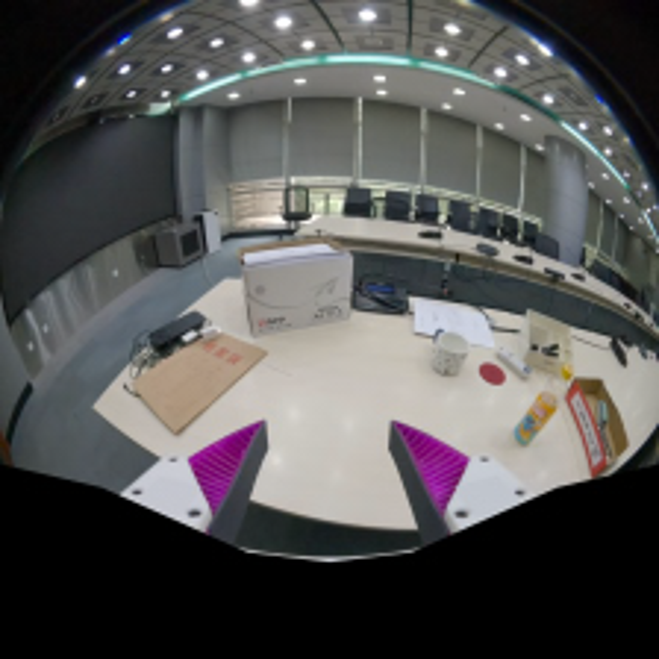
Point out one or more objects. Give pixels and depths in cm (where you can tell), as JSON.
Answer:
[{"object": "yellow bottle", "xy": [539, 416], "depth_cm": 37.1}, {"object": "white box", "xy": [298, 286], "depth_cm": 72.0}, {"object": "brown board", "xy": [198, 378], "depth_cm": 59.7}, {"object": "small cup", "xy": [448, 354], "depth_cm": 59.2}, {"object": "red packet", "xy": [598, 428]}]

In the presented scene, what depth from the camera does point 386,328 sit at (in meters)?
0.811

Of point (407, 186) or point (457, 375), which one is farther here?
point (407, 186)

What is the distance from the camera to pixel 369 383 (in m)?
0.609

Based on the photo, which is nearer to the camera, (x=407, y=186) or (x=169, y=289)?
(x=169, y=289)

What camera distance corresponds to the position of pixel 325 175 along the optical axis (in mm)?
4528

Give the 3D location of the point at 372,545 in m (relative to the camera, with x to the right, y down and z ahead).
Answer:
(0.196, 1.004, 0.846)

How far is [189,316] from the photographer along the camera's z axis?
78.3 centimetres

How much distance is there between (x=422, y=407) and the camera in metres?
0.543

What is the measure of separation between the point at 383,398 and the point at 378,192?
5.043 metres

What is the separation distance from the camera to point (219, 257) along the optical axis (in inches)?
151.20

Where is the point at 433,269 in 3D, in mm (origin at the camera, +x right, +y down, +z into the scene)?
(949, -544, 2172)

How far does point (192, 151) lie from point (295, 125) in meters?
2.114

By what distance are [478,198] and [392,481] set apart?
612.8cm

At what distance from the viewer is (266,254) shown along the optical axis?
2.503 ft

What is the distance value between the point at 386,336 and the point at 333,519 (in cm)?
54.9

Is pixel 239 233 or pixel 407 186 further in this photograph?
pixel 239 233

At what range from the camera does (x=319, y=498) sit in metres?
0.370
